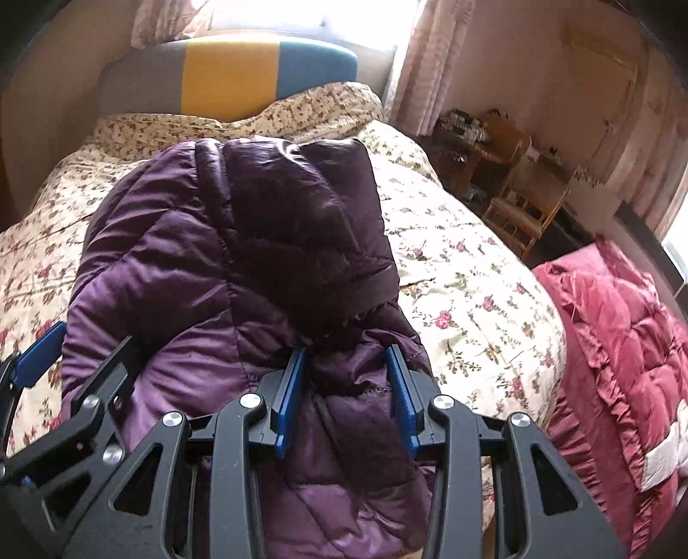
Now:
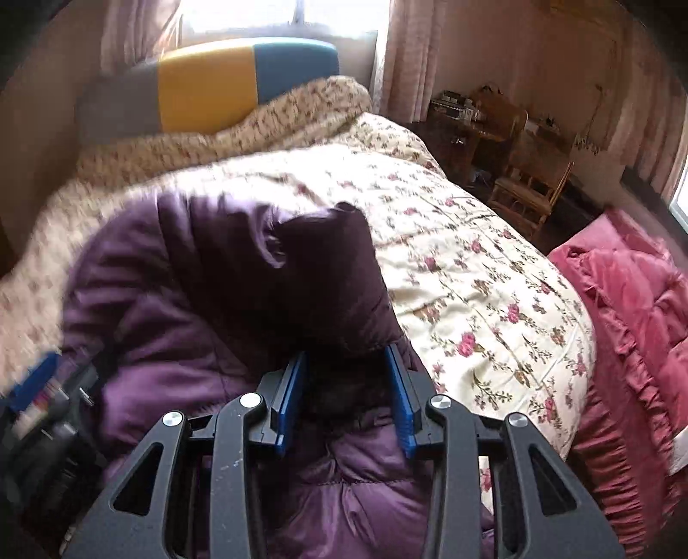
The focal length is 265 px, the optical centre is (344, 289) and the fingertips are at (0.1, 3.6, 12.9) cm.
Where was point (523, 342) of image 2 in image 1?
[495, 327]
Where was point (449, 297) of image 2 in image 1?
[431, 281]
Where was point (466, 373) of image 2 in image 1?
[441, 342]
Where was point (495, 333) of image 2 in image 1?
[470, 315]
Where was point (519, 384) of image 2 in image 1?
[488, 360]
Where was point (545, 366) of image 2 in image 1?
[514, 350]
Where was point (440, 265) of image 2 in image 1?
[426, 256]
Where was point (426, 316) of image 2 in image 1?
[410, 292]
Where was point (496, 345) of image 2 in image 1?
[469, 325]
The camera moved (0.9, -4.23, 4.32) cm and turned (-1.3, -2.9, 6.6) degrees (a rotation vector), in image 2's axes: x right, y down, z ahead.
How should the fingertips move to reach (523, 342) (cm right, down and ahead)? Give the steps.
In image 1: (495, 327)
Lens distortion: too large to triangulate
Estimated depth ~ 25.5 cm
Right of the camera ~ 21.0 cm
Down from the camera ~ 6.2 cm
Offset = (right, down, depth) - fingertips = (21.0, 6.2, 25.5) - (0.1, 3.6, 12.9) = (20.9, 2.6, 12.6) cm
Between the fingers? no
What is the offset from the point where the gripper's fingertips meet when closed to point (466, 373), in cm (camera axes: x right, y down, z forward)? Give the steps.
In image 1: (441, 342)
Lens distortion: too large to triangulate
Estimated depth ~ 22.6 cm
Right of the camera ~ 11.7 cm
Down from the camera ~ 8.1 cm
Offset = (right, down, depth) - fingertips = (11.7, 8.1, 22.6) - (0.1, 3.6, 12.9) = (11.6, 4.5, 9.7) cm
Between the fingers? no
